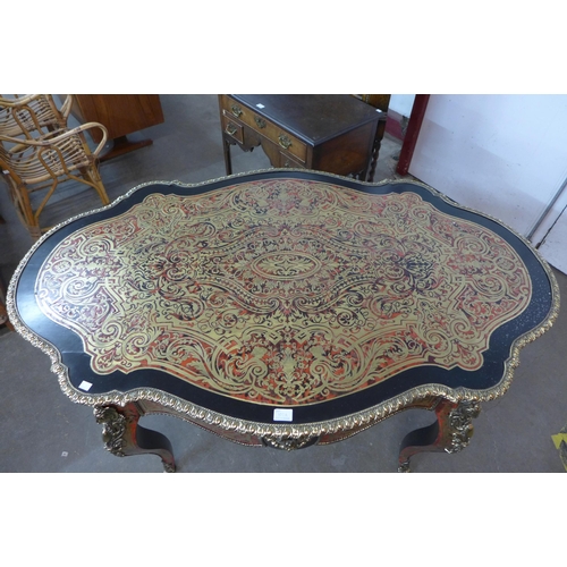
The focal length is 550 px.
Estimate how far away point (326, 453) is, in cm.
199.5
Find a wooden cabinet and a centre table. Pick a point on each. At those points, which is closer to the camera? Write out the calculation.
Wooden cabinet: at (302, 130), depth ≈ 226.2 cm
Centre table: at (284, 310), depth ≈ 158.1 cm
Depths: 158.1 < 226.2
Closer to the camera: centre table
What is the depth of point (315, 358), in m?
1.48
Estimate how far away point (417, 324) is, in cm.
156.4
